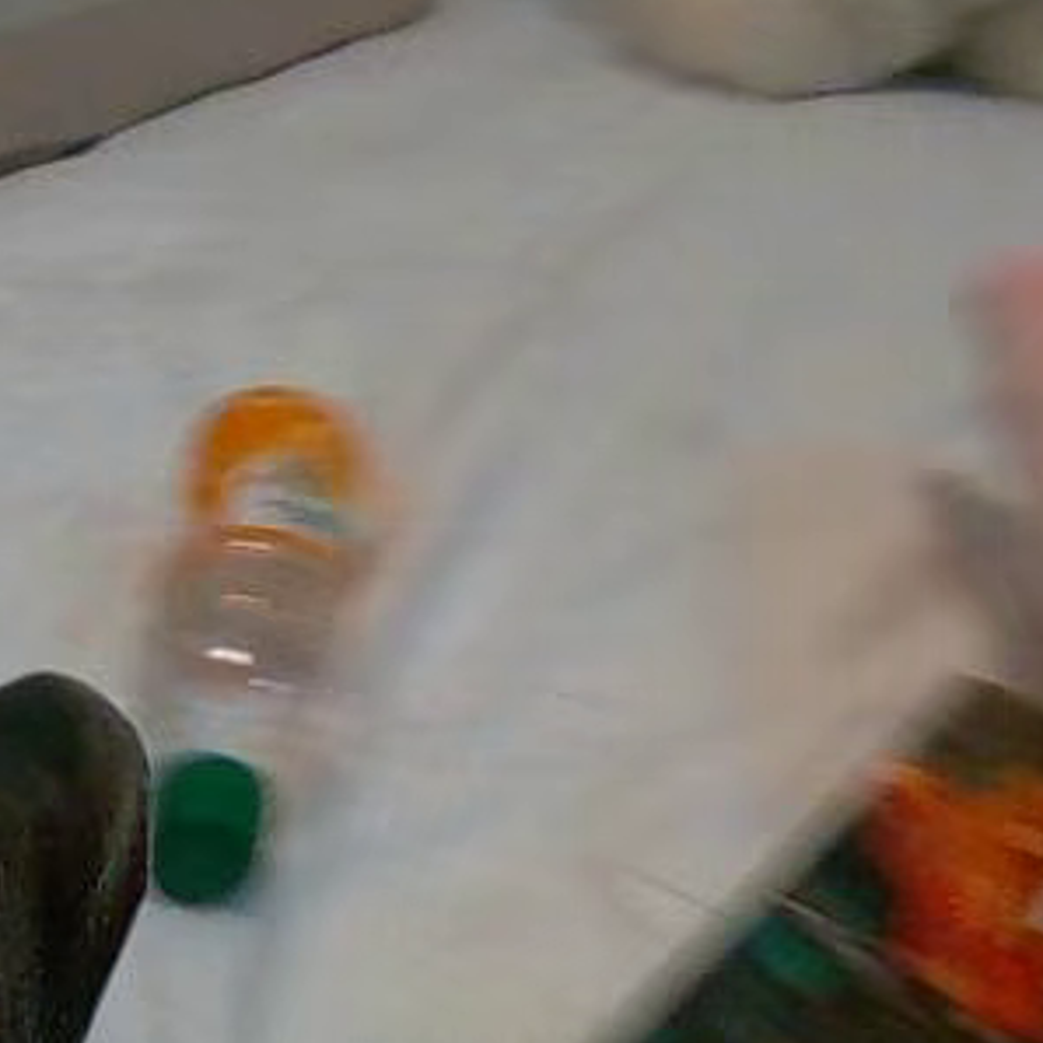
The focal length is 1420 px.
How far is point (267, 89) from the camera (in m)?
0.896
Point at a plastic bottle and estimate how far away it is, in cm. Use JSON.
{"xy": [271, 558], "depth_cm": 39.2}
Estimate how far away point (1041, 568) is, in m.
0.412
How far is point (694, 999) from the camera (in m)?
0.315
